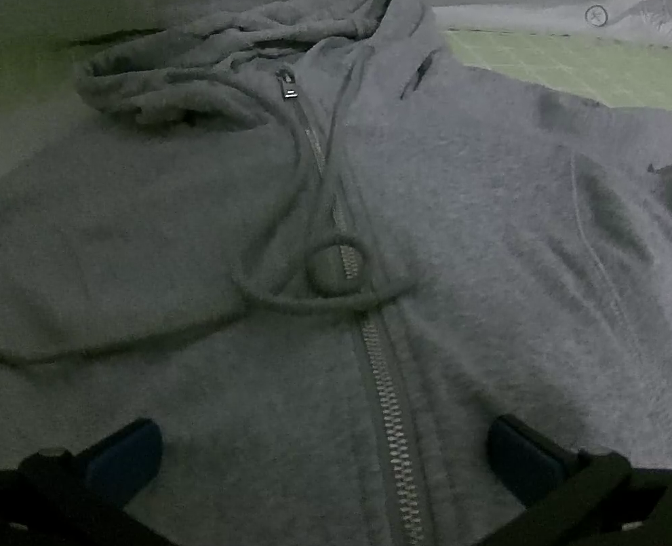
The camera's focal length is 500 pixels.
[request] I'm trying to figure out if point 609,29 or point 364,513 is closer to the camera. Which?
[reply] That would be point 364,513.
[request] whether point 383,255 is farther from the viewer than point 211,11
[reply] no
[request] If you stretched a string from point 383,255 straight to point 176,473, how long would it be?
[reply] Straight line: 0.113 m.
[request] What's the distance from my viewpoint to point 290,210?
[reply] 0.230 m.
[request] Point 45,403 is how far from the camera?
[reply] 0.158 m, roughly.
